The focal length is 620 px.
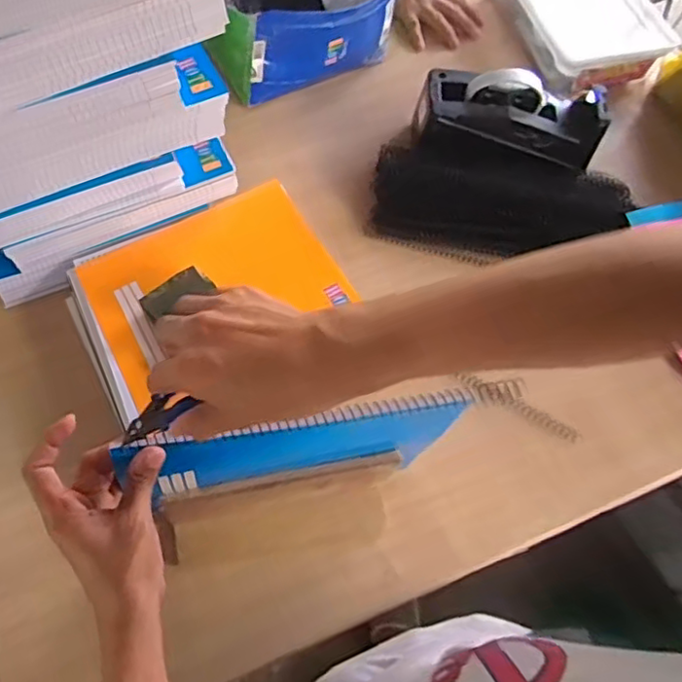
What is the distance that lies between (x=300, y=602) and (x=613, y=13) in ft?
2.897

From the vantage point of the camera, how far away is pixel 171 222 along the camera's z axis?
664mm

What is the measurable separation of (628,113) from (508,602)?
0.992m

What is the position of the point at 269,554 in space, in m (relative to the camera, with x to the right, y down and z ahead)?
(-0.071, 0.193, 0.602)

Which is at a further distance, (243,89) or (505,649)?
(243,89)

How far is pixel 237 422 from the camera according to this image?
347mm

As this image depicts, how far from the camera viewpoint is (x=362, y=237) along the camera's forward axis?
747 mm

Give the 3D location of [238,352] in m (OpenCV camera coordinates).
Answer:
(-0.055, 0.005, 0.323)

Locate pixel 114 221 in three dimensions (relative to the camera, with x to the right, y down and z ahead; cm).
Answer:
(-23.7, -12.5, 60.6)

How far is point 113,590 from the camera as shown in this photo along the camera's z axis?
38.3cm

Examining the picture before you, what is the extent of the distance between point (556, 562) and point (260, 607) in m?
1.025

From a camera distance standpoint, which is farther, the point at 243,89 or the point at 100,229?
the point at 243,89

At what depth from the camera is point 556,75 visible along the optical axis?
878 millimetres

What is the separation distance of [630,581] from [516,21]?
114.3 cm

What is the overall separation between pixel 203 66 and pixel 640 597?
4.610 feet

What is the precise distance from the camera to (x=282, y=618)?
0.597 metres

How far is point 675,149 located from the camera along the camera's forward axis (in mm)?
899

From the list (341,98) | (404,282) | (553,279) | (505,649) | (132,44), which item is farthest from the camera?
(341,98)

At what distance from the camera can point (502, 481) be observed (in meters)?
0.671

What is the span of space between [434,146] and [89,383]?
0.481 metres

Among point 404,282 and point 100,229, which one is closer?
point 100,229

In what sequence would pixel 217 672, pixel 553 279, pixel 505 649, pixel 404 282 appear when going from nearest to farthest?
pixel 505 649 → pixel 553 279 → pixel 217 672 → pixel 404 282

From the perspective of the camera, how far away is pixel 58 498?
1.272 ft
